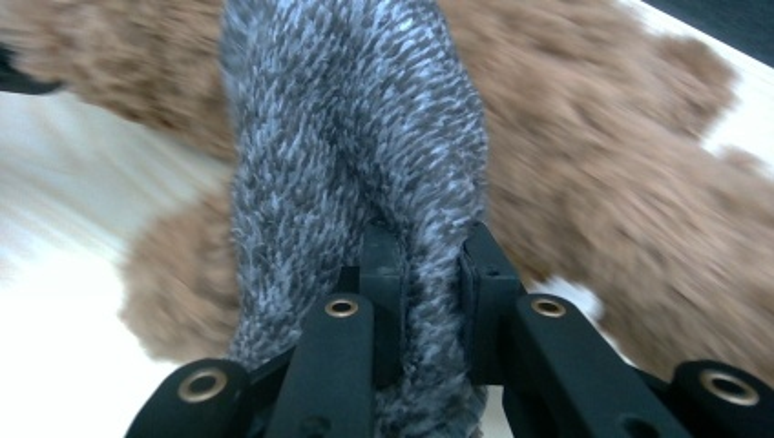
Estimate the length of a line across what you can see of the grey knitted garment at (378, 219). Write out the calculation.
Actual size: about 6.0 cm
Edge pixels: (234, 219), (473, 219)
Size in pixels = 473 - 234 = 239 px
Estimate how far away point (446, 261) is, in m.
0.083
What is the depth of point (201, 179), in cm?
21.2
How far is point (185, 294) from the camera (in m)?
0.188
